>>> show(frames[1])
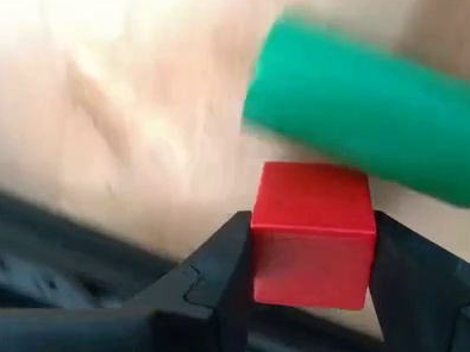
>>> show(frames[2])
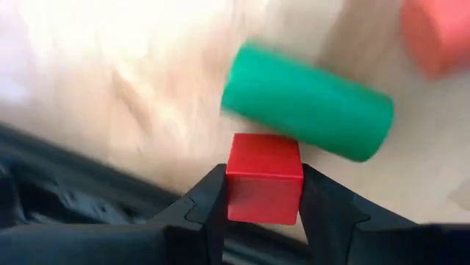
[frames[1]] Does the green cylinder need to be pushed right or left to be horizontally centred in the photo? Left.
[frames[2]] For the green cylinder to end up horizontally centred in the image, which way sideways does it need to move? Left.
